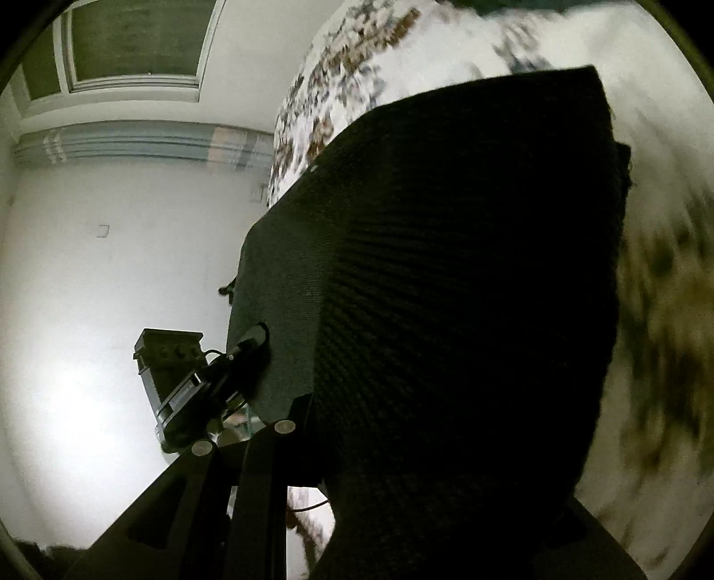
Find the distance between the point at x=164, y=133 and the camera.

3.9 ft.

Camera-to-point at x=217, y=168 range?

5.3 ft.

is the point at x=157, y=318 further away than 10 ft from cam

No.

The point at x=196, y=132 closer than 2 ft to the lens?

No.

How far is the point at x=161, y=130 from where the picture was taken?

3.8 ft.

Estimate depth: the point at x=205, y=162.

5.1 ft.

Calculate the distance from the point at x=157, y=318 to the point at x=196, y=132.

3.7 ft.

